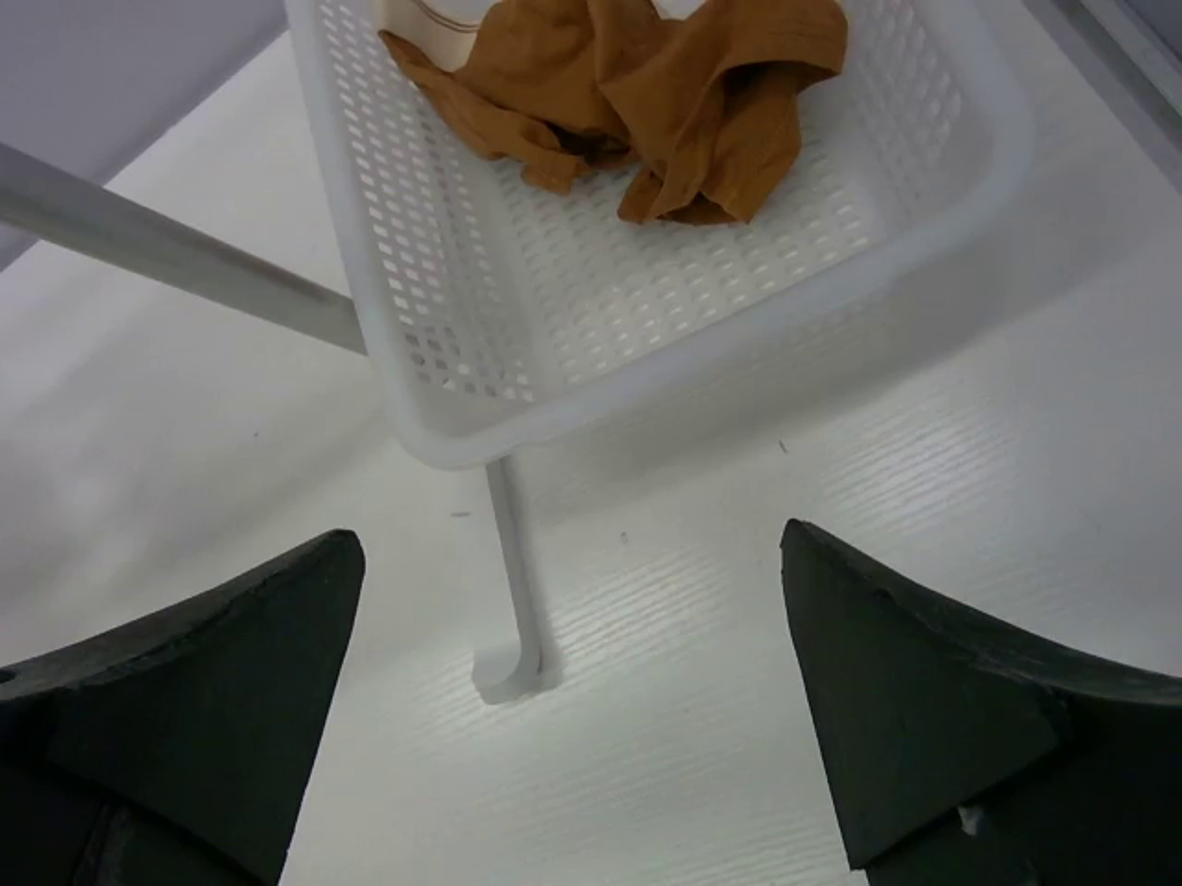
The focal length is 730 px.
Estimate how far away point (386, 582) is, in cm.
42.9
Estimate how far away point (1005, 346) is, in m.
0.33
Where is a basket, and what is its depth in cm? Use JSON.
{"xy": [527, 314], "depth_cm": 42.0}
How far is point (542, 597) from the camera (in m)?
0.39
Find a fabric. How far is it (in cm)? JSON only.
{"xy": [573, 87], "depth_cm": 37.1}
